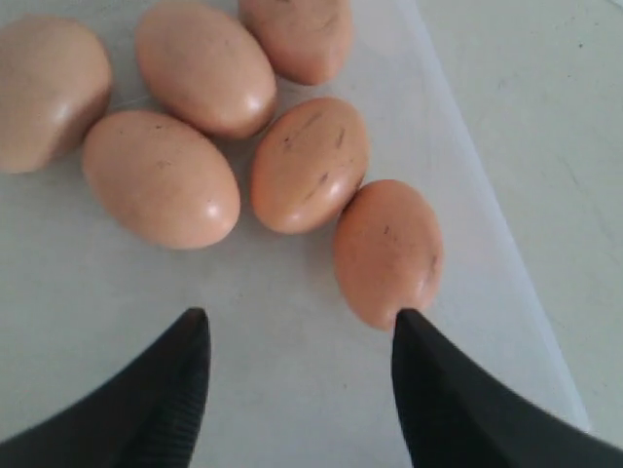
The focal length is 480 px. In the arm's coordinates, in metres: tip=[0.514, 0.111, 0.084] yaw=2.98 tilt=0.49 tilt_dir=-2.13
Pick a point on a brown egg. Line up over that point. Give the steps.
Brown egg: pixel (159, 175)
Going straight down, the gripper lands at: (263, 307)
Error right in the picture: about -0.040 m
Error up in the picture: about 0.046 m
Picture right, in the arm's axes = (cos(yaw), sin(yaw)) = (cos(2.98), sin(2.98)) = (-0.987, 0.161)
Picture up, in the arm's axes = (-sin(yaw), cos(yaw)) = (-0.161, -0.987)
Move = error right * picture right + error up * picture up = -0.040 * (-0.987, 0.161) + 0.046 * (-0.161, -0.987) = (0.032, -0.052) m
New position = tip + move = (0.514, 0.111) + (0.032, -0.052) = (0.546, 0.059) m
Distance to move = sqrt(0.032^2 + (-0.052)^2) = 0.061 m
Lined up before the move (within 0.02 m)? 0.061 >= 0.02, so no
